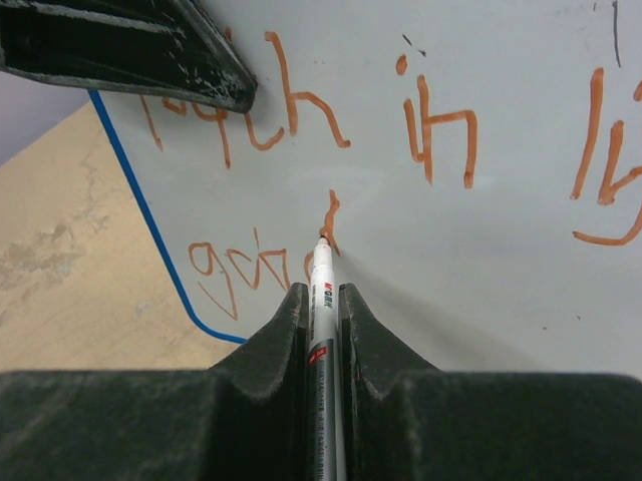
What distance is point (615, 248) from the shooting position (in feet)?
0.52

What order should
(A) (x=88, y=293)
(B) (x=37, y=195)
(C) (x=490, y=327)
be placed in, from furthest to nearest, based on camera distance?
(B) (x=37, y=195)
(A) (x=88, y=293)
(C) (x=490, y=327)

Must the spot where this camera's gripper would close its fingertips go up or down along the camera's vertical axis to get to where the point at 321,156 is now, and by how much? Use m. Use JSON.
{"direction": "up", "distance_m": 0.063}

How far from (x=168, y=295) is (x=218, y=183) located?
177 millimetres

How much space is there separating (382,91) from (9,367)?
37.3 cm

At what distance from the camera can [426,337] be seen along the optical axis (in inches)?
8.84

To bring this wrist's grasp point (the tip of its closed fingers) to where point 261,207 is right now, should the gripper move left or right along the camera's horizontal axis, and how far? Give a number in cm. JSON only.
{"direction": "left", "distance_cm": 3.0}

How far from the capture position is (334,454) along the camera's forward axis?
92 mm

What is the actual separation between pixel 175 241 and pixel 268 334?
0.485ft

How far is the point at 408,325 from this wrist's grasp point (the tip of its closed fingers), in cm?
8.9

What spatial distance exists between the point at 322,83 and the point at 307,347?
0.315 ft

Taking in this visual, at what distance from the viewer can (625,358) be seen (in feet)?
0.62

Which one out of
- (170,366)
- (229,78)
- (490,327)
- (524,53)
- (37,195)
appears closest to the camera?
(524,53)

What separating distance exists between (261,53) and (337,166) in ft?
0.17

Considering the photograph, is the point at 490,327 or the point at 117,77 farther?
the point at 490,327

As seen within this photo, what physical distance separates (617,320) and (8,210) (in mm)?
555

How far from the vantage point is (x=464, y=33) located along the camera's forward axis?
134 millimetres

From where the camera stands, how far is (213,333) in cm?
29.1

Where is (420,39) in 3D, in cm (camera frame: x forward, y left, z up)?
(14.0, -3.2, 6.5)

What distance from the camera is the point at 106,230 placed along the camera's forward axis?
41.5 cm

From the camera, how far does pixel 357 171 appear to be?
0.586ft

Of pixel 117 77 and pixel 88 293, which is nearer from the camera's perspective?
pixel 117 77

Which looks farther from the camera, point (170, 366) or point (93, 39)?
point (170, 366)

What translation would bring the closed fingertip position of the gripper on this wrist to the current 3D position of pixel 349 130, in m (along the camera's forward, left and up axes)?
(0.021, -0.010, 0.071)

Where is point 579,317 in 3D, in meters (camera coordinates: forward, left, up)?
(0.184, -0.112, -0.033)

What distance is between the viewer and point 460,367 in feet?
0.75

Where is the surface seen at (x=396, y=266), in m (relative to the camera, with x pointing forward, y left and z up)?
(0.202, -0.035, -0.012)
